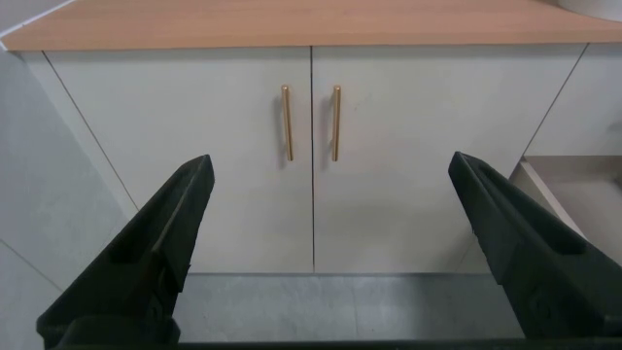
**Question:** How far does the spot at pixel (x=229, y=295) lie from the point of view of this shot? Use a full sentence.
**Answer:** From the viewpoint of this photo, the spot at pixel (x=229, y=295) is 994 mm away.

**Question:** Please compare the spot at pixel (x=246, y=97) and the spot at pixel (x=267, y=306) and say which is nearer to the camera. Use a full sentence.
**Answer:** Comparing how far the spot at pixel (x=246, y=97) and the spot at pixel (x=267, y=306) are from the camera, the nearer is the spot at pixel (x=246, y=97).

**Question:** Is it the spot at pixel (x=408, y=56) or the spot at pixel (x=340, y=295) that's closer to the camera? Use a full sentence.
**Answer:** Of the two, the spot at pixel (x=408, y=56) and the spot at pixel (x=340, y=295), the one nearest the camera is the spot at pixel (x=408, y=56).

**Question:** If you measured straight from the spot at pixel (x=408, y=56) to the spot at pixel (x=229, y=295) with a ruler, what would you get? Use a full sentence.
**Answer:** Going straight from the spot at pixel (x=408, y=56) to the spot at pixel (x=229, y=295) covers 856 mm.

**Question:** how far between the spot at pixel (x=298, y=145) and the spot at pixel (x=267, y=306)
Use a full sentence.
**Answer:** Going straight from the spot at pixel (x=298, y=145) to the spot at pixel (x=267, y=306) covers 597 mm.

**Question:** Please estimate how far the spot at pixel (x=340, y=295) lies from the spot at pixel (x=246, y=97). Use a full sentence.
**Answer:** The spot at pixel (x=246, y=97) lies at a distance from the spot at pixel (x=340, y=295) of about 710 mm.

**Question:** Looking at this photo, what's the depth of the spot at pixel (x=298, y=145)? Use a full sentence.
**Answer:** Seen from the camera, the spot at pixel (x=298, y=145) lies at a depth of 595 mm.

